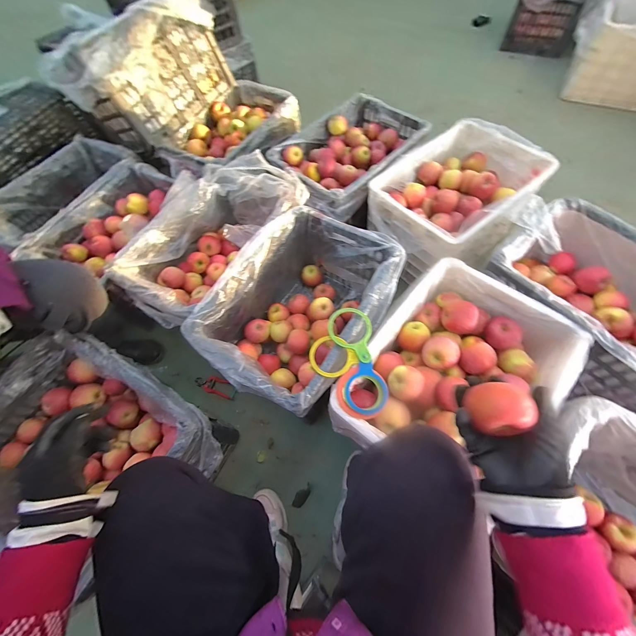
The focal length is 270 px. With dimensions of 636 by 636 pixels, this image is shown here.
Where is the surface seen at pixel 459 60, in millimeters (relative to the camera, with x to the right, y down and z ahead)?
(869, -1579, 1680)

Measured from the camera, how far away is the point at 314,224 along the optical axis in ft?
2.65

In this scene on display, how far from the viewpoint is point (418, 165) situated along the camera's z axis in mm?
903

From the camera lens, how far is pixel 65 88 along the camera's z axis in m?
0.87

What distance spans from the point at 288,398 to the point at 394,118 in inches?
40.76

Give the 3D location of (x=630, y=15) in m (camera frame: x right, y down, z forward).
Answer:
(1.378, -1.332, 1.209)

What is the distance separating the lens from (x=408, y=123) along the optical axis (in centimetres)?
96.6

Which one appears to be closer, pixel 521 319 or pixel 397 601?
pixel 397 601

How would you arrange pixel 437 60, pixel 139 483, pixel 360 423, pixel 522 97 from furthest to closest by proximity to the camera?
pixel 437 60 → pixel 522 97 → pixel 360 423 → pixel 139 483

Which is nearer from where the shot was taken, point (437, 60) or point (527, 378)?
point (527, 378)

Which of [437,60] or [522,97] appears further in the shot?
[437,60]

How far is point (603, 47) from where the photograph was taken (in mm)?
1161

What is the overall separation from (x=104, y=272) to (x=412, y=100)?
1844mm

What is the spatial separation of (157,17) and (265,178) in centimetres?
63.1

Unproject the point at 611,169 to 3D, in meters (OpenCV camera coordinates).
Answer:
(1.330, -0.673, 1.243)

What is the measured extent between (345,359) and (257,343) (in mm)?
341

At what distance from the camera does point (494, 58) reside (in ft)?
5.25

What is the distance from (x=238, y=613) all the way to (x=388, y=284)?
2.118ft

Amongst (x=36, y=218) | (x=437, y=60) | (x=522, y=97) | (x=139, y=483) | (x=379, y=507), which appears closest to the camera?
(x=379, y=507)

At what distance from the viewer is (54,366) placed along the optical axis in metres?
0.69

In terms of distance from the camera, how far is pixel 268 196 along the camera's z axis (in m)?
0.83

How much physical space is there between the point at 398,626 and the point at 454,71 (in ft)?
7.86

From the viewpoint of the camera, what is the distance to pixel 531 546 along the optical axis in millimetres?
263
